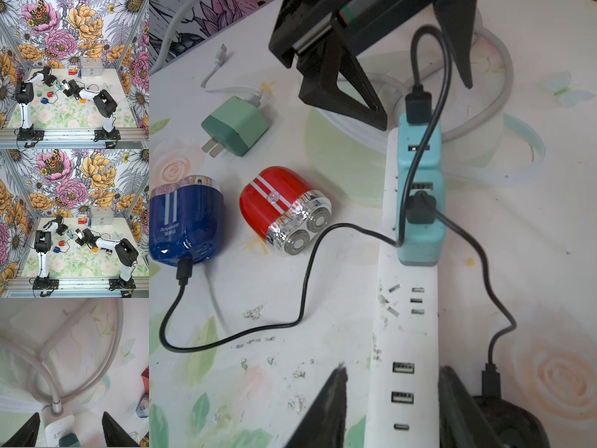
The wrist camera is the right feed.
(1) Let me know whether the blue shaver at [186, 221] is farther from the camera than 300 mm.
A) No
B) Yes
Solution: A
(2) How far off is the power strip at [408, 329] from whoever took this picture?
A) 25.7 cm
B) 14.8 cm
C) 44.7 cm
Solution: B
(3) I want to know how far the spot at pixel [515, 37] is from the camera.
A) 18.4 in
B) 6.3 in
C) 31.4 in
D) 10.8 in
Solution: D
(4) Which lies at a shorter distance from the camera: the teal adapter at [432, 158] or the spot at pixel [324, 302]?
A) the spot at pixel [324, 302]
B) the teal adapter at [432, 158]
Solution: B
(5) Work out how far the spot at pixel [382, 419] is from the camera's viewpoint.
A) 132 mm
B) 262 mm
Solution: A
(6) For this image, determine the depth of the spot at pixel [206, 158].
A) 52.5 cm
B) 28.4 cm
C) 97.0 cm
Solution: B
